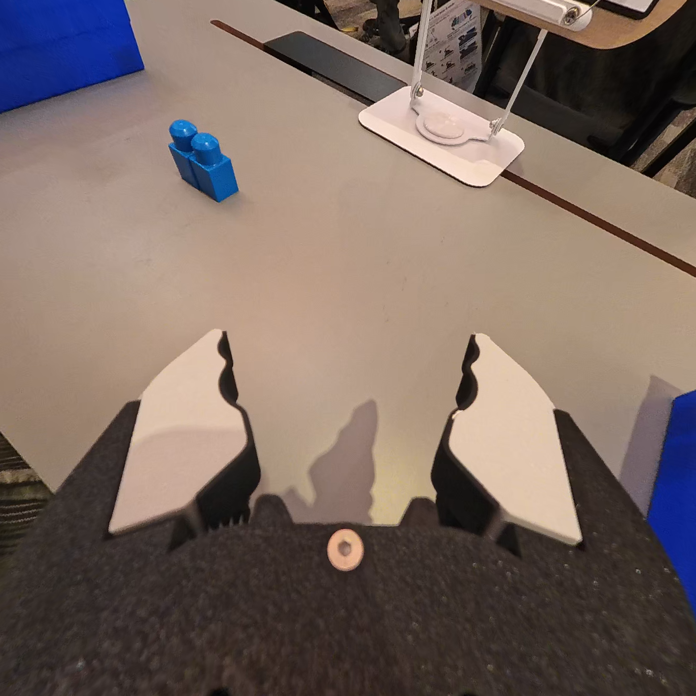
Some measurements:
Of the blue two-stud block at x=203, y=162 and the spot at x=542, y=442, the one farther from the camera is the blue two-stud block at x=203, y=162.
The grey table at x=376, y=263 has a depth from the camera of 32.3 cm.
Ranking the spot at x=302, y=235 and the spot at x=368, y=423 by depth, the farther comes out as the spot at x=302, y=235.
